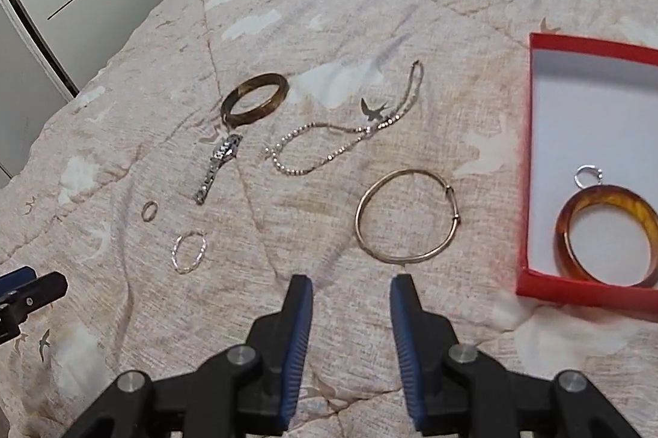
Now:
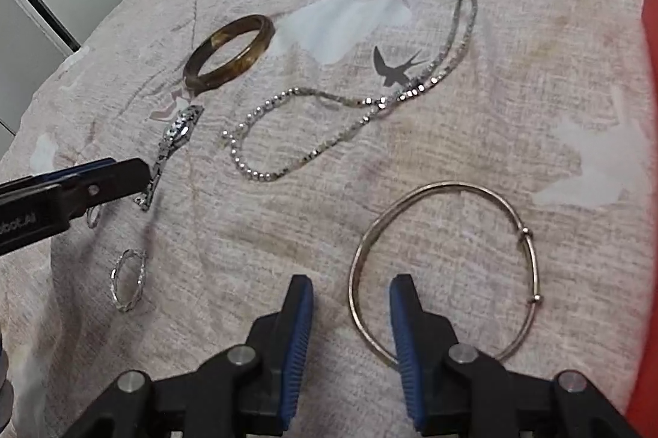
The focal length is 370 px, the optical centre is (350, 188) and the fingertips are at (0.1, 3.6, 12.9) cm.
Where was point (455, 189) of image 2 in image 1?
[410, 172]
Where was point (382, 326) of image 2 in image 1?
[375, 243]
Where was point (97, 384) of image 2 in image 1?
[160, 327]
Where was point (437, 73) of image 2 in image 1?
[399, 113]
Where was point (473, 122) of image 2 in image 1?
[419, 137]
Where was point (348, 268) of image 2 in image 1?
[354, 216]
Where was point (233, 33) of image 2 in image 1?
[255, 85]
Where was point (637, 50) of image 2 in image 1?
[522, 90]
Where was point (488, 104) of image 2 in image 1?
[427, 127]
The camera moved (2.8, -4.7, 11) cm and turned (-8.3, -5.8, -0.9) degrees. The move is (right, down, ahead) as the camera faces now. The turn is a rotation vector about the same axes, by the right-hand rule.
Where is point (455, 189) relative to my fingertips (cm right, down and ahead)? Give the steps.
In image 1: (410, 172)
Lens distortion: small
Corrected for the turn = (410, 172) rotated by (8.3, 5.8, 0.9) degrees = (451, 118)
Disparity in y = 118 - 189 = -71 px
Pixels from centre = 118 - 188 = -70 px
Depth = (focal length · move down - pixels from centre · move ahead) / disparity = (370 · (-4.7) - (-70) · 11) / (-71) = (-1739 - (-770)) / (-71) = -969 / (-71) = 13.6 cm
Right of the camera = (x - centre x) · depth / focal length = (455 - 350) · 13.6 / 370 = 3.9 cm
Down from the camera = (y - centre y) · depth / focal length = (189 - 188) · 13.6 / 370 = 0.0 cm
Offset = (right, down, depth) - fingertips = (3.9, 0.0, 13.6) - (0.1, 3.6, 12.9) = (3.8, -3.6, 0.7) cm
Between the fingers? no
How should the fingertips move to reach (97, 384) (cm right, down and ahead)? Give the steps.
In image 1: (160, 327)
Lens distortion: too large to triangulate
Depth by eye ≈ 15.2 cm
Right of the camera ≈ -14.5 cm
Down from the camera ≈ 11.2 cm
Offset = (right, down, depth) - fingertips = (-14.5, 11.2, 15.2) - (0.1, 3.6, 12.9) = (-14.6, 7.6, 2.3) cm
Between the fingers? no
